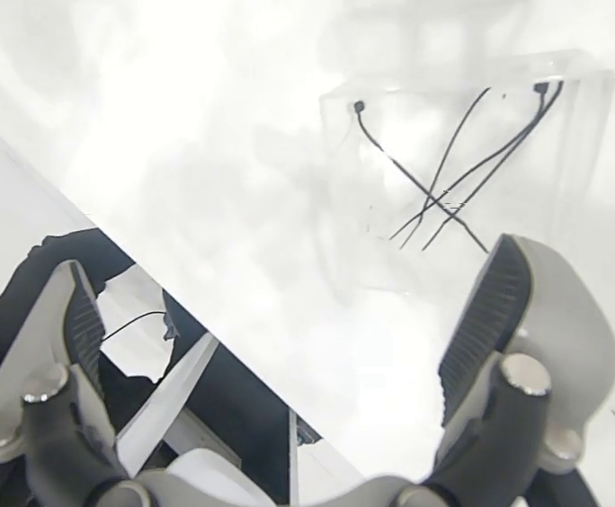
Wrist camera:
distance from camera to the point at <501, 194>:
18.4 cm
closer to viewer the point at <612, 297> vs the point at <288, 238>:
the point at <612, 297>
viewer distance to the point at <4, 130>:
28.9 cm
